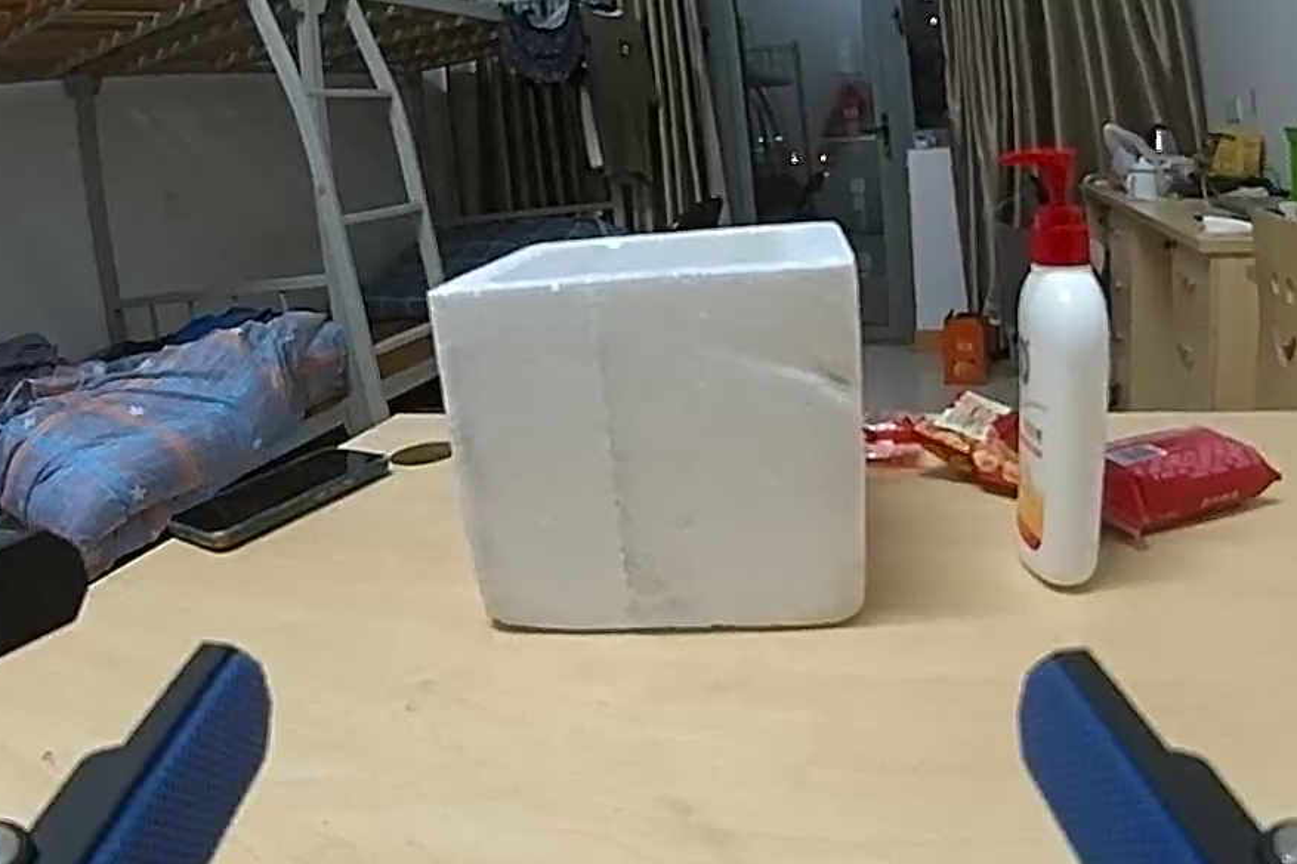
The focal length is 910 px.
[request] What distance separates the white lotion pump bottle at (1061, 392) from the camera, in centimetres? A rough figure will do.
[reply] 36 cm
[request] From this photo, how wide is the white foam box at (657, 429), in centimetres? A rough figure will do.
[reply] 17 cm
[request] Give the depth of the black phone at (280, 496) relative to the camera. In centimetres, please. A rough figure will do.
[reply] 59 cm
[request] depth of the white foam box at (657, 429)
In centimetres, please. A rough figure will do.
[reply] 37 cm
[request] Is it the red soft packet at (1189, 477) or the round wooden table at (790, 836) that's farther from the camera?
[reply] the red soft packet
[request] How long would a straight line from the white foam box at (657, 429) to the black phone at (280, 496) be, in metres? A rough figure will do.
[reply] 0.35 m
